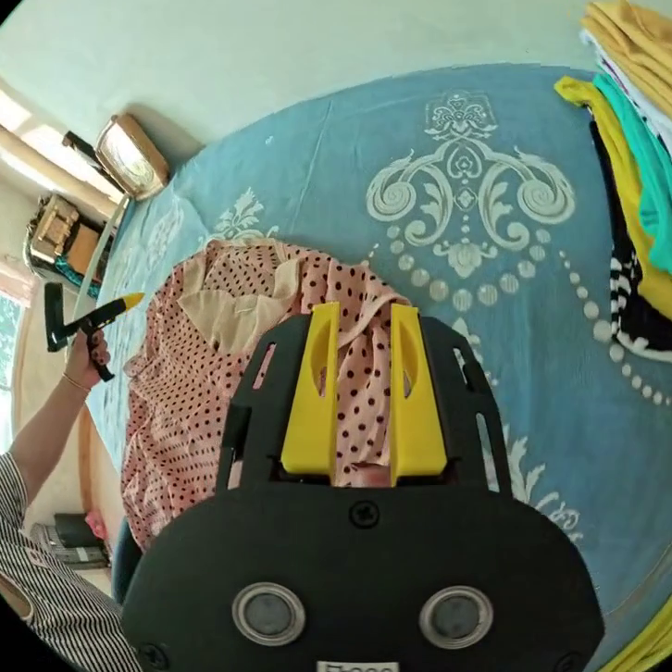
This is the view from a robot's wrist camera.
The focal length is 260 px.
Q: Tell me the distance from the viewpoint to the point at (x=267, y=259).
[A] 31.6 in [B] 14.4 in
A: [B]
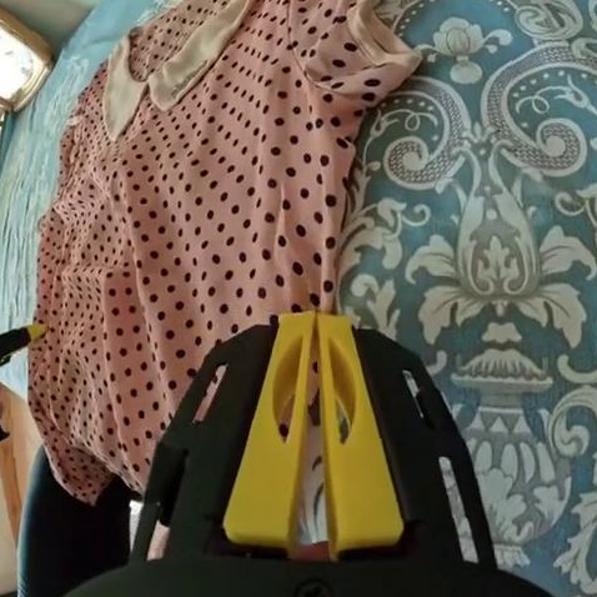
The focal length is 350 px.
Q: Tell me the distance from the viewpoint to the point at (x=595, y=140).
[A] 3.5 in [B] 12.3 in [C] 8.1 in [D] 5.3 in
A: [D]
